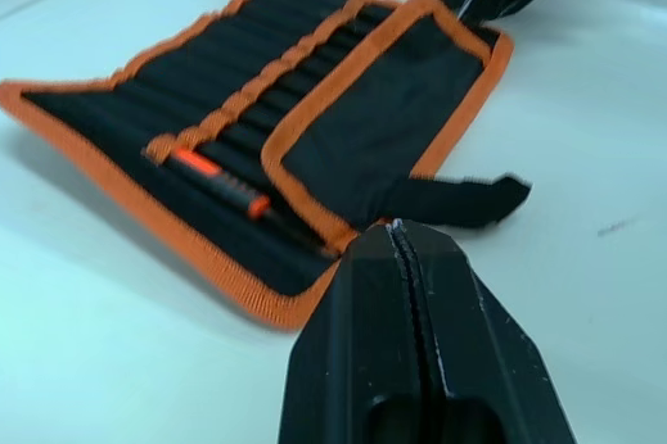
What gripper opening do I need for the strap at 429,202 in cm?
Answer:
approx. 1.7 centimeters
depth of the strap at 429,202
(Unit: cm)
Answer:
approx. 19.1 centimeters
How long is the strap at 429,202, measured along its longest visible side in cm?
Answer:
approx. 5.3 centimeters
